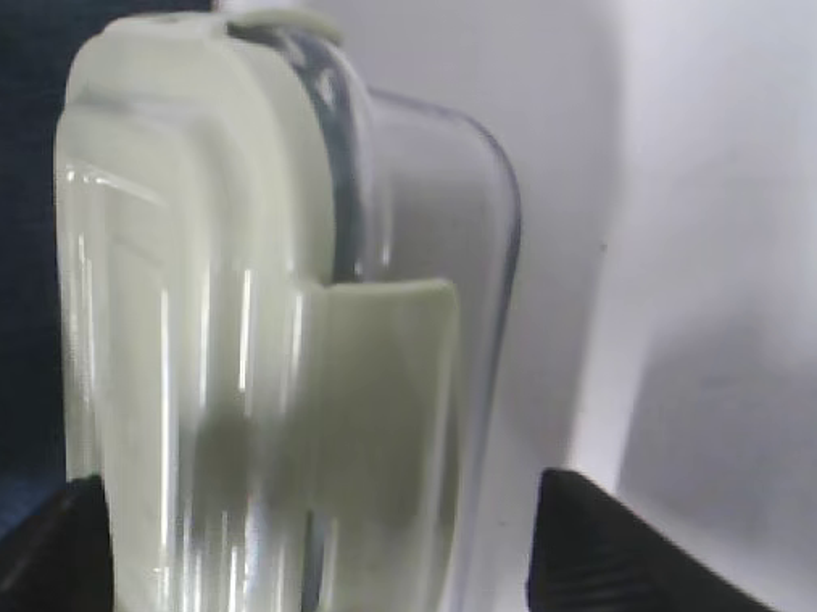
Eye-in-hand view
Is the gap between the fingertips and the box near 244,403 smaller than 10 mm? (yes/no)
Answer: no
